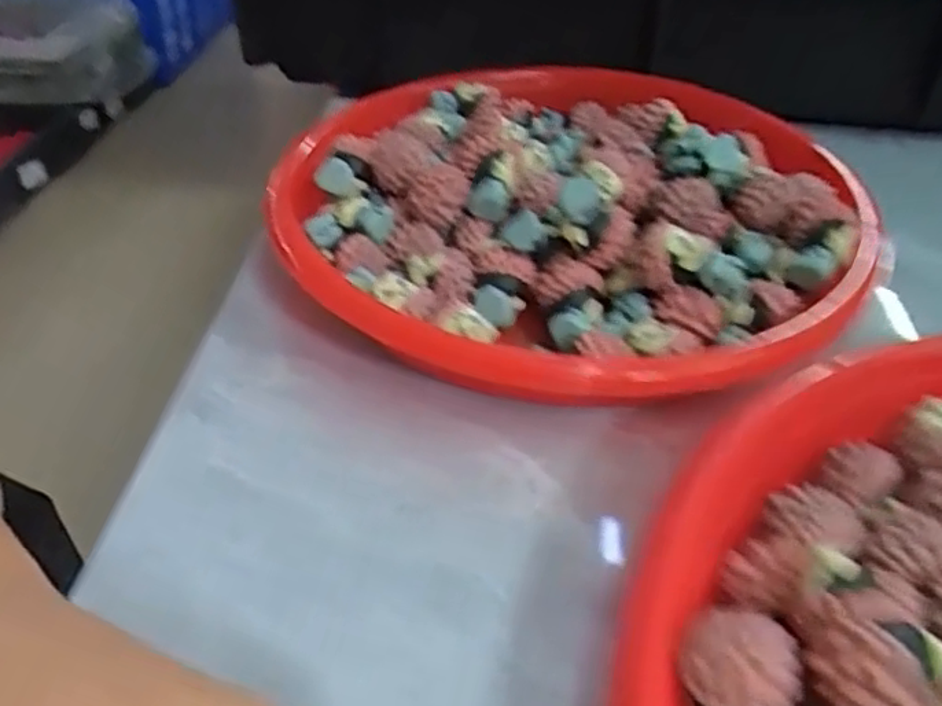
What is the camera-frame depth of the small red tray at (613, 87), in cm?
26.6
